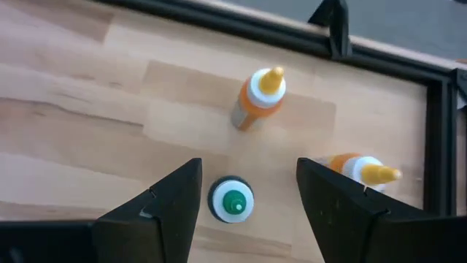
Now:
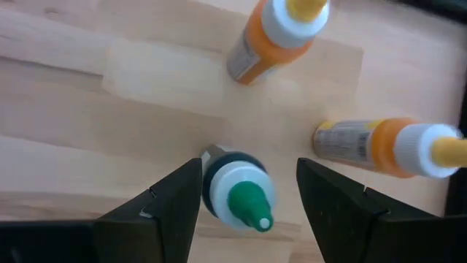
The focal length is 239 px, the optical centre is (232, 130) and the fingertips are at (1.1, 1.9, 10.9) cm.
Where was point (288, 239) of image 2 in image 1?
[281, 256]
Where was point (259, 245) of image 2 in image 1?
[257, 259]
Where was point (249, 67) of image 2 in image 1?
[242, 120]
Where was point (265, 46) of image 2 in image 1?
[249, 106]
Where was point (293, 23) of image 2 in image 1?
[263, 93]
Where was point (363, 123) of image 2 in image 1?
[327, 157]
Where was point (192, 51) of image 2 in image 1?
[206, 108]
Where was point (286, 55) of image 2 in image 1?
[263, 112]
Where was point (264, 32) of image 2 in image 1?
[247, 98]
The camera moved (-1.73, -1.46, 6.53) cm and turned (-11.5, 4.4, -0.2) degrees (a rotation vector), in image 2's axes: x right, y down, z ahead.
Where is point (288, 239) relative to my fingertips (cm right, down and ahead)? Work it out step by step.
Match in image 1: (281, 256)
Lens distortion: small
Corrected for the turn = (281, 256) rotated by (11.5, -4.4, 0.2) degrees = (259, 199)
Parallax in y = 199 − 239 = -40 px
Pixels from centre = 199 − 130 = 69 px
Depth = (focal length × move down − pixels from centre × move ahead) ÷ parallax = (239 × (-1.46) − 69 × 6.53) ÷ (-40) = (-348.94 − 450.57) ÷ (-40) = -799.51 ÷ (-40) = 20.0 cm
Right of the camera = (x − centre x) × depth ÷ focal length = (288 − 232) × 20.0 ÷ 239 = 4.7 cm
Down from the camera = (y − centre y) × depth ÷ focal length = (239 − 130) × 20.0 ÷ 239 = 9.1 cm
From the fingertips = (right, down, depth) − fingertips = (4.7, 9.1, 20.0) − (1.1, 1.9, 10.9) = (3.6, 7.2, 9.1) cm
Is that point where the fingertips would close? no
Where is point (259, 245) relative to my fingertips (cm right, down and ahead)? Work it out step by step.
Match in image 1: (257, 259)
Lens distortion: small
Corrected for the turn = (257, 259) rotated by (11.5, -4.4, 0.2) degrees = (237, 202)
Parallax in y = 202 − 245 = -43 px
Pixels from centre = 202 − 130 = 72 px
Depth = (focal length × move down − pixels from centre × move ahead) ÷ parallax = (239 × (-1.46) − 72 × 6.53) ÷ (-43) = (-348.94 − 470.16) ÷ (-43) = -819.1 ÷ (-43) = 19.0 cm
Right of the camera = (x − centre x) × depth ÷ focal length = (259 − 232) × 19.0 ÷ 239 = 2.1 cm
Down from the camera = (y − centre y) × depth ÷ focal length = (245 − 130) × 19.0 ÷ 239 = 9.1 cm
From the fingertips = (right, down, depth) − fingertips = (2.1, 9.1, 19.0) − (1.1, 1.9, 10.9) = (1.0, 7.2, 8.1) cm
Is that point where the fingertips would close? no
